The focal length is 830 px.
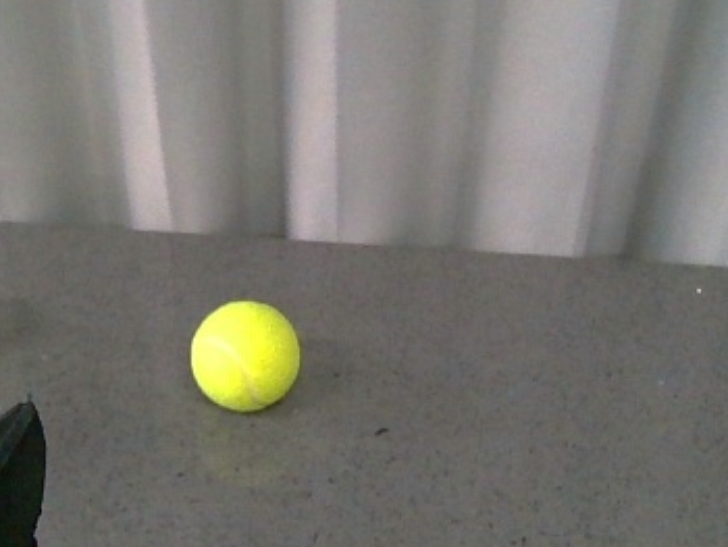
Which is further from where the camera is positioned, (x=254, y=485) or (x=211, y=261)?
(x=211, y=261)

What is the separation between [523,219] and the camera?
0.71m

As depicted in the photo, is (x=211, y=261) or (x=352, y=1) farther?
(x=211, y=261)

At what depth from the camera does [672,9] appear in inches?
25.12

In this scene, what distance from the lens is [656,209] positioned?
73.4 cm

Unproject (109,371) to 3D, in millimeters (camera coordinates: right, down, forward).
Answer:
(-173, 66, 553)

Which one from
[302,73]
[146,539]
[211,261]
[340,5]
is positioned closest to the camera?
[146,539]

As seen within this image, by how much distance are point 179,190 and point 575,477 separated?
398 millimetres

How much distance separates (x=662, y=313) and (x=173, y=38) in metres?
0.43

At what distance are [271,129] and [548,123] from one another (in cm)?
22.6

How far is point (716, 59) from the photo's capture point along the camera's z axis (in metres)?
0.65

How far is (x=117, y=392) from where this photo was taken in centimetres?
53.4

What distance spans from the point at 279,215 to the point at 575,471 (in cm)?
35.4

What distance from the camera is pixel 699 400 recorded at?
0.56 m

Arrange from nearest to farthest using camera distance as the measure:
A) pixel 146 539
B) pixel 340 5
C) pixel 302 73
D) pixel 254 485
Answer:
pixel 146 539 → pixel 254 485 → pixel 340 5 → pixel 302 73

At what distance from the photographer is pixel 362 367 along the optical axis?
571 millimetres

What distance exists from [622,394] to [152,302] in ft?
1.12

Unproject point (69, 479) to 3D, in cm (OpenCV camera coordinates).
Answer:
(-16.9, 11.8, 46.7)

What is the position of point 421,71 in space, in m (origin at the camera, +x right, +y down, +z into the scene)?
(0.045, -0.161, 0.658)

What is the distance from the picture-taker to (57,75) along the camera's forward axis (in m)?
0.67

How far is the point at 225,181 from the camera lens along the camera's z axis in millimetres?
724

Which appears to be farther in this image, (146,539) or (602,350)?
(602,350)

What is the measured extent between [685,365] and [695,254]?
0.566ft
